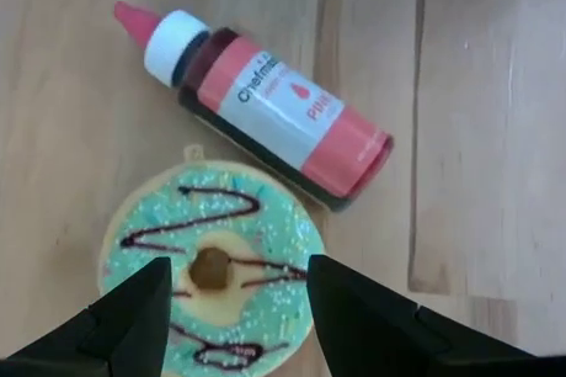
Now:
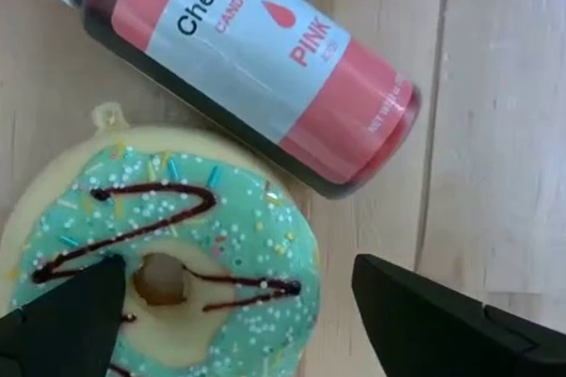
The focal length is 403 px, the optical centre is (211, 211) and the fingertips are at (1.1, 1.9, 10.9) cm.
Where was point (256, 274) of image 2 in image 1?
[281, 261]
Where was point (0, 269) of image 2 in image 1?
[105, 239]
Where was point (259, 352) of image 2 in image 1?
[278, 319]
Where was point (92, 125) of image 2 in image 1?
[182, 157]
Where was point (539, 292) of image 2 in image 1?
[512, 299]
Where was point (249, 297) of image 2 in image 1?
[274, 277]
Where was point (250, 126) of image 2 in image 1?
[283, 160]
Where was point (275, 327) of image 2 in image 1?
[290, 301]
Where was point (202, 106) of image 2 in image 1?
[252, 148]
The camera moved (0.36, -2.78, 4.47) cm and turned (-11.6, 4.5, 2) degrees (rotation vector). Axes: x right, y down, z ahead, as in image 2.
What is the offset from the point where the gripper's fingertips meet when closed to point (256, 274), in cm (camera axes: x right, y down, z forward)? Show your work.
Match in image 1: (281, 261)
Lens distortion: small
With the camera's turn undone = (281, 261) rotated by (11.6, -4.5, -2) degrees = (249, 177)
Disparity in y = 177 - 274 = -97 px
Pixels from centre = 177 - 211 = -34 px
Depth = (focal length * move down - pixels from centre * move ahead) / disparity = (403 * (-2.78) - (-34) * 4.47) / (-97) = (-1120.34 - (-151.98)) / (-97) = -968.36 / (-97) = 10.0 cm
Right of the camera = (x - centre x) * depth / focal length = (256 - 211) * 10.0 / 403 = 1.1 cm
Down from the camera = (y - centre y) * depth / focal length = (274 - 211) * 10.0 / 403 = 1.6 cm
Offset = (right, down, depth) - fingertips = (1.1, 1.6, 10.0) - (1.1, 1.9, 10.9) = (0.0, -0.3, -0.9) cm
Is that point where the fingertips would close? yes
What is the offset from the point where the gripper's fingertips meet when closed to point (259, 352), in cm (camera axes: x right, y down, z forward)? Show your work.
Match in image 1: (278, 319)
Lens distortion: small
With the camera's turn undone = (278, 319) rotated by (11.6, -4.5, -2) degrees = (246, 233)
Disparity in y = 233 - 352 = -119 px
Pixels from centre = 233 - 211 = 22 px
Depth = (focal length * move down - pixels from centre * move ahead) / disparity = (403 * (-2.78) - 22 * 4.47) / (-119) = (-1120.34 - 98.34) / (-119) = -1218.68 / (-119) = 10.2 cm
Right of the camera = (x - centre x) * depth / focal length = (259 - 211) * 10.2 / 403 = 1.2 cm
Down from the camera = (y - centre y) * depth / focal length = (352 - 211) * 10.2 / 403 = 3.6 cm
Offset = (right, down, depth) - fingertips = (1.2, 3.6, 10.2) - (1.1, 1.9, 10.9) = (0.1, 1.7, -0.7) cm
Is that point where the fingertips would close? maybe
